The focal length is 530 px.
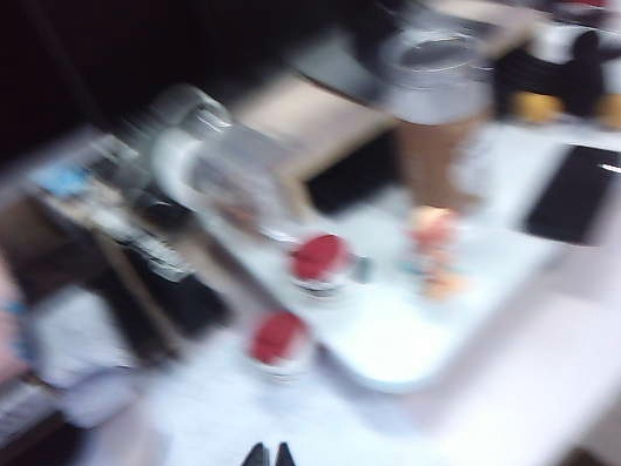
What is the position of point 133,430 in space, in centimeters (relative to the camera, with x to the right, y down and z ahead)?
(-19.5, 21.7, 59.2)

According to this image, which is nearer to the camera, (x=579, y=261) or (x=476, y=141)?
(x=476, y=141)

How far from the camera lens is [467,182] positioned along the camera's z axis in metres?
0.58

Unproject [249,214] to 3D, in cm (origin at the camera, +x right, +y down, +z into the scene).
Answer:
(-7.5, -2.3, 65.7)

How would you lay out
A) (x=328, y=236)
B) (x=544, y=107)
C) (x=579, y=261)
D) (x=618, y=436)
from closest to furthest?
(x=328, y=236) < (x=579, y=261) < (x=544, y=107) < (x=618, y=436)

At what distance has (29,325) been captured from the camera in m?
0.57

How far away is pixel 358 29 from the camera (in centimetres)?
77.3

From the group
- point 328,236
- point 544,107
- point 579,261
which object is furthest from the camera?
point 544,107

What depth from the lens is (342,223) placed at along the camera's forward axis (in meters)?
0.68

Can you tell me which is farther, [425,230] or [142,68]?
[142,68]

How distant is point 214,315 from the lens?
0.66 meters

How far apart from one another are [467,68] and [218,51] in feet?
1.28

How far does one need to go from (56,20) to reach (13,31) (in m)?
0.20

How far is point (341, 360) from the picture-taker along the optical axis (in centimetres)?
53.3

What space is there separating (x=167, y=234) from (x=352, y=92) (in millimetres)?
340

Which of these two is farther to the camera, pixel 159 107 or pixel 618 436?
pixel 618 436

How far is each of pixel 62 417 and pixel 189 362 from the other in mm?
144

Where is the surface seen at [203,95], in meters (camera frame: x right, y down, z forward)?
(-0.149, -0.192, 0.757)

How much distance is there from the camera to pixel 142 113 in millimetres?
787

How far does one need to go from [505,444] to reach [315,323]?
21.5 centimetres

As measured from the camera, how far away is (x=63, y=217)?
66.0cm

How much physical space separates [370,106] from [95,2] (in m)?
0.36

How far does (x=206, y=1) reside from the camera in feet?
2.33
